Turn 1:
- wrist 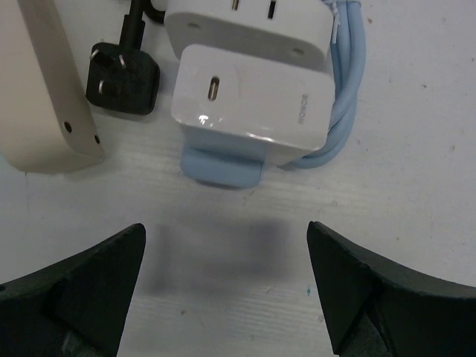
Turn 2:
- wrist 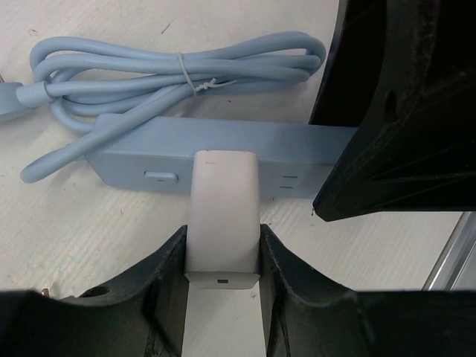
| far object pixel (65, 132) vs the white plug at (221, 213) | pixel (65, 132) |
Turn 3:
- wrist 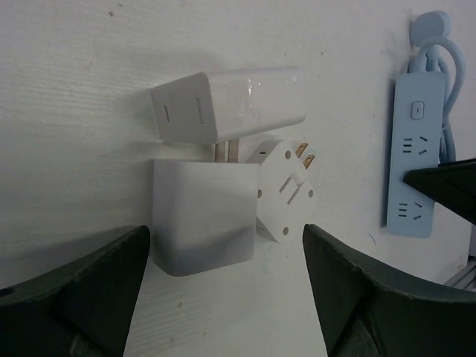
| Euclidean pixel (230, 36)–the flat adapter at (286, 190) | 10.5 centimetres |
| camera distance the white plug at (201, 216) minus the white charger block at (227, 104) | 2.6 centimetres |
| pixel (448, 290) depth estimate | 6.8 centimetres |
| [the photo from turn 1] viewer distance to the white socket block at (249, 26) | 10.1 centimetres |
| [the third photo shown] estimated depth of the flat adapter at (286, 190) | 20.1 centimetres |
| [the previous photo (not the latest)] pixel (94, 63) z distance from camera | 16.0 centimetres |
